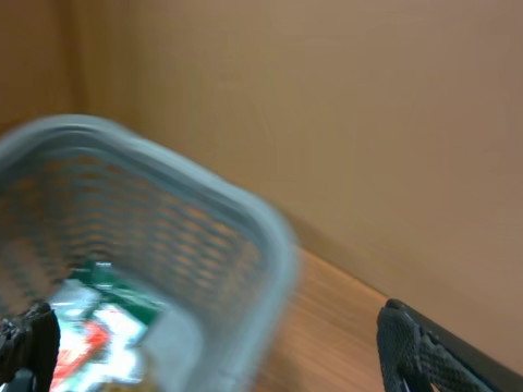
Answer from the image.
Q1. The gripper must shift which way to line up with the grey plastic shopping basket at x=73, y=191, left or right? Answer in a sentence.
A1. Relative to the gripper, the grey plastic shopping basket at x=73, y=191 is on the left.

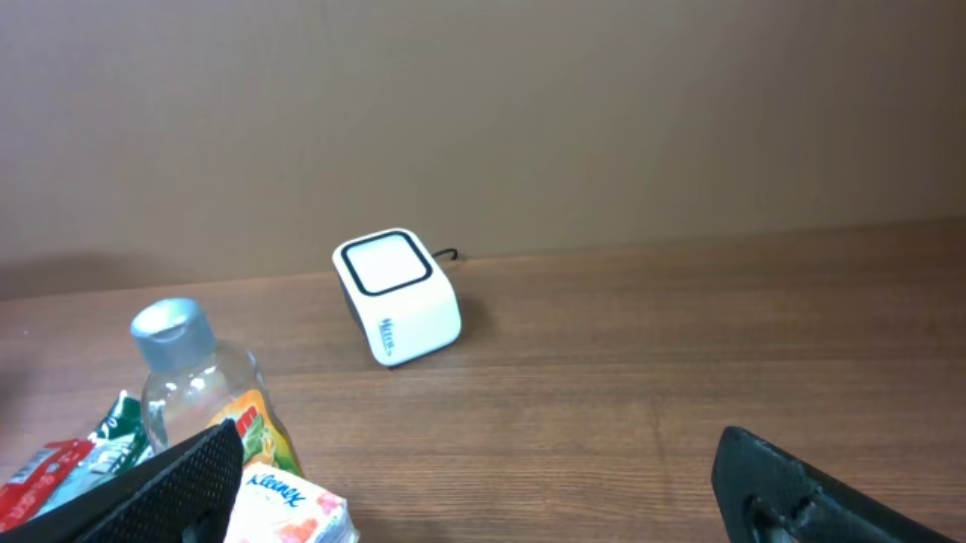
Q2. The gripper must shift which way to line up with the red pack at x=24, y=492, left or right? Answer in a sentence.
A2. Relative to the gripper, the red pack at x=24, y=492 is on the left.

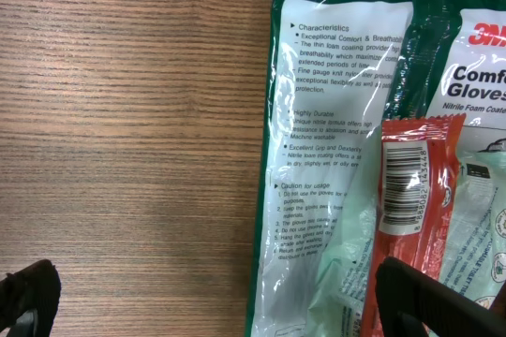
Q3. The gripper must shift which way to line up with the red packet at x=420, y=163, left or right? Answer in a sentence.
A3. Relative to the gripper, the red packet at x=420, y=163 is on the right.

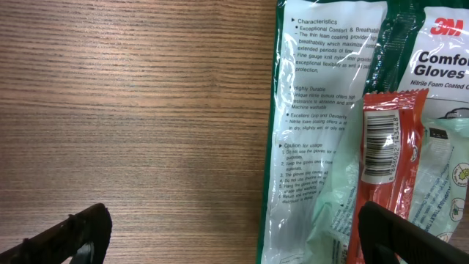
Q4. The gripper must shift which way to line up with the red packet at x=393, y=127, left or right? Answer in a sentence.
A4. Relative to the gripper, the red packet at x=393, y=127 is on the right.

